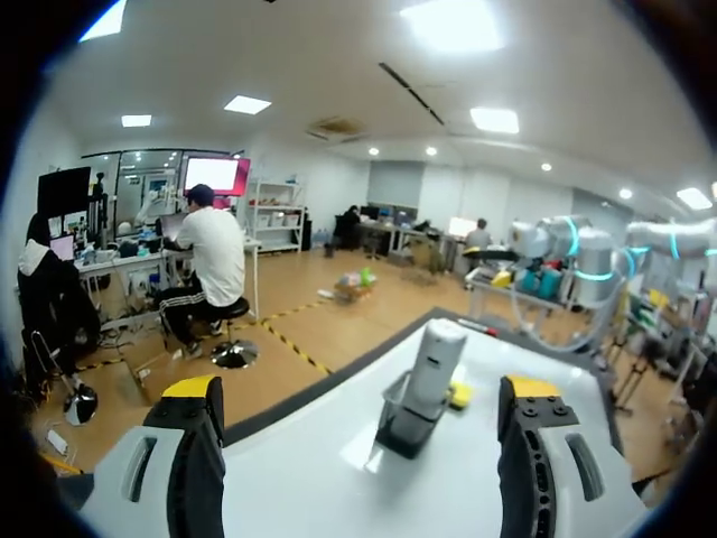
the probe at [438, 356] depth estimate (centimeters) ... 22.7
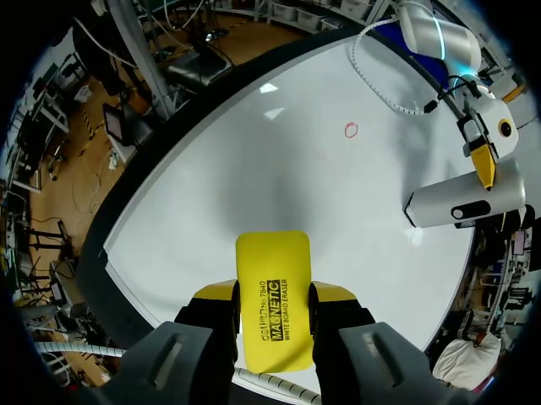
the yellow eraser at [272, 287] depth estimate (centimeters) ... 9.7
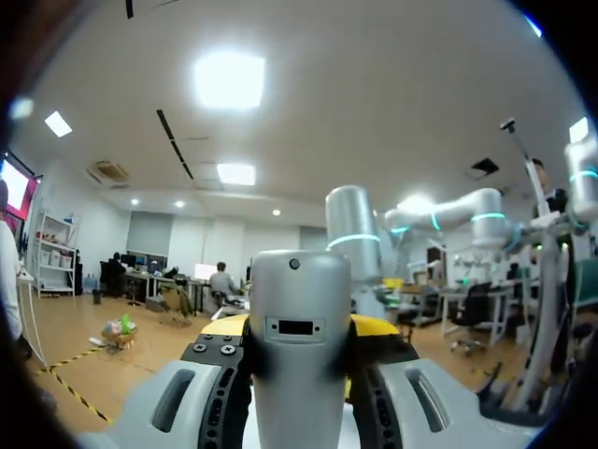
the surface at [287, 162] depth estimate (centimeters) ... 276.0
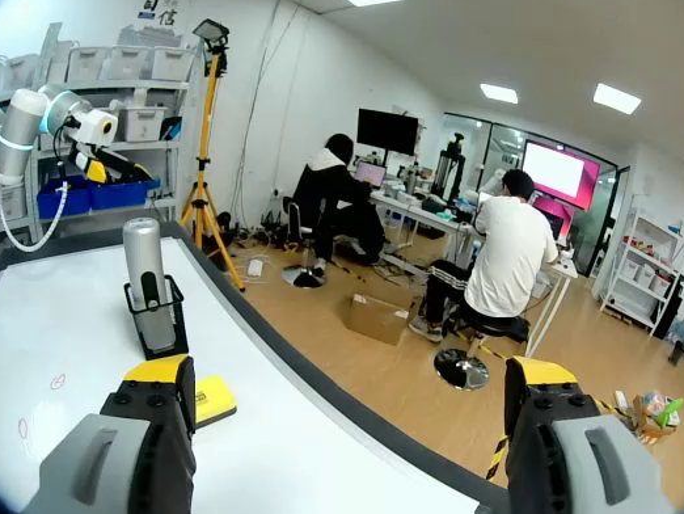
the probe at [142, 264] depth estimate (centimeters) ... 27.3
